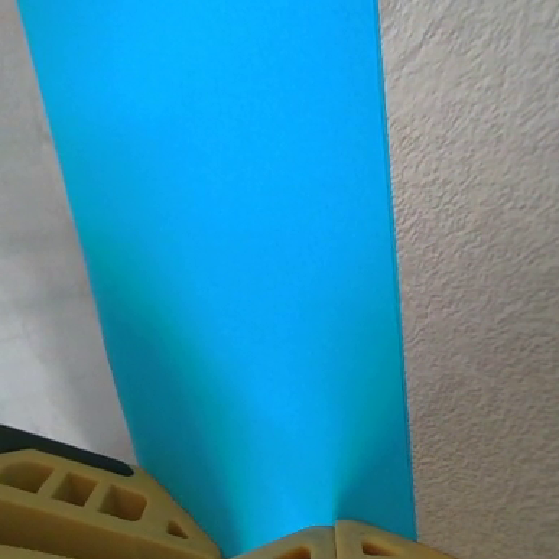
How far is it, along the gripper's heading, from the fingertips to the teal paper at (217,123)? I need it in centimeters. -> 1.3 cm
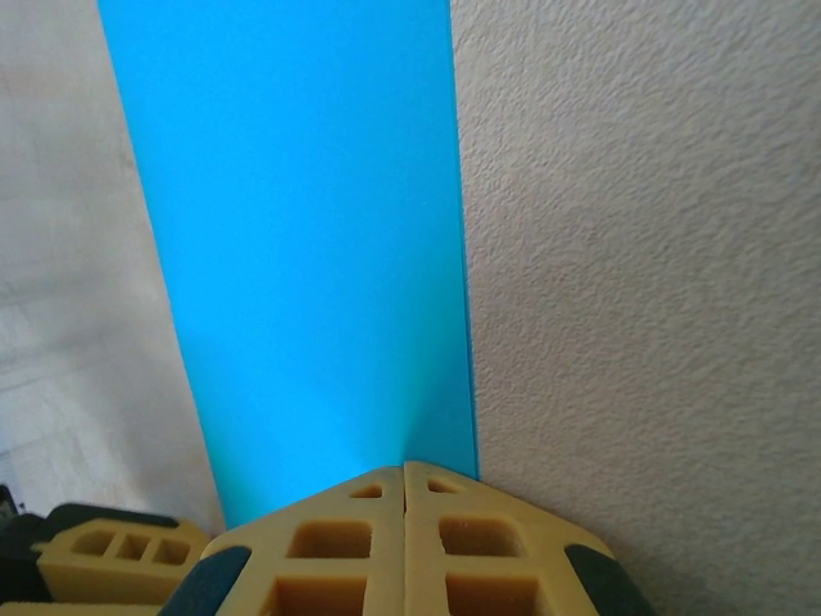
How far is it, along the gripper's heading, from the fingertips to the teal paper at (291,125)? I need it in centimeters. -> 1.7 cm
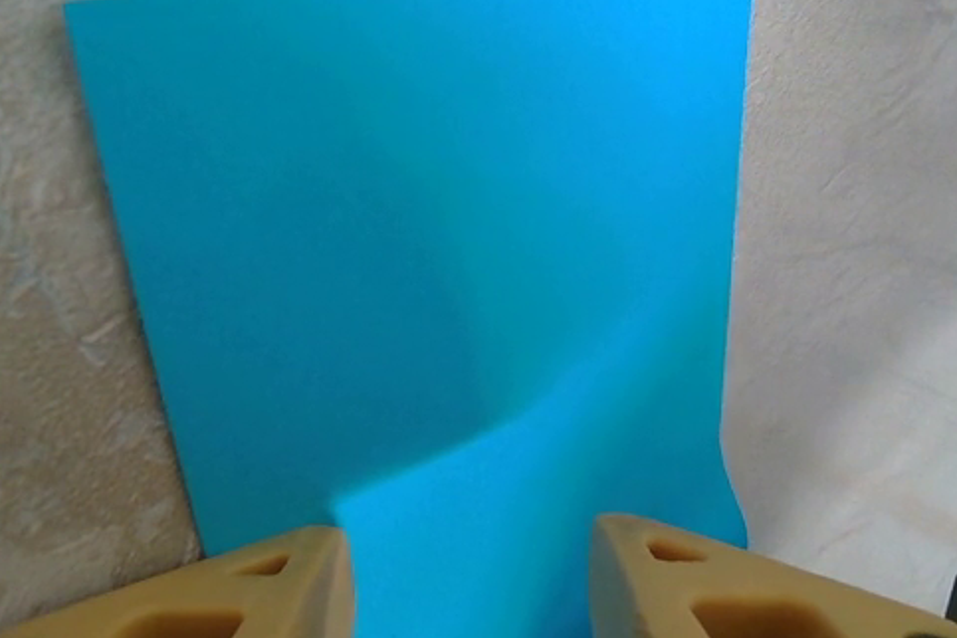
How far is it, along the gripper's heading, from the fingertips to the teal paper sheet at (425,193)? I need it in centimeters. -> 1.2 cm
